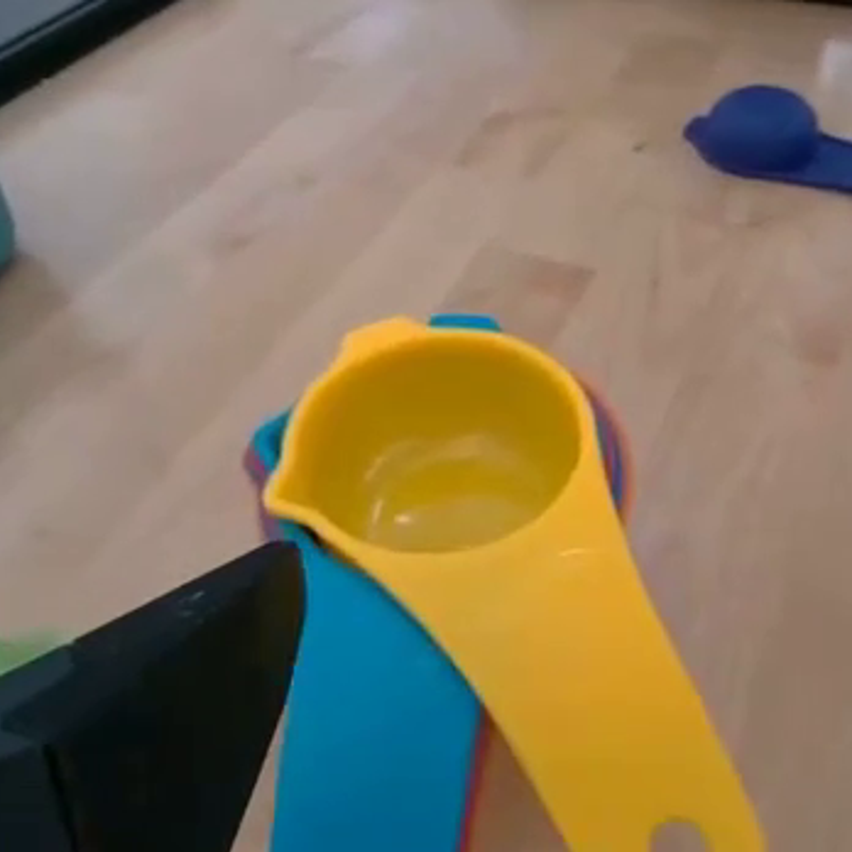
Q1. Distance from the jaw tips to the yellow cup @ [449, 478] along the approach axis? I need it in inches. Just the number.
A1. 3.1

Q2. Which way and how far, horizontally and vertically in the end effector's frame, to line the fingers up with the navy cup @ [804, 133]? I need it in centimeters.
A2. right by 11.1; up by 6.7

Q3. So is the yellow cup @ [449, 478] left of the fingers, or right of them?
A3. left

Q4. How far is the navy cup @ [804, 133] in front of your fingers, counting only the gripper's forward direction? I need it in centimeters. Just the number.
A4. 26.2

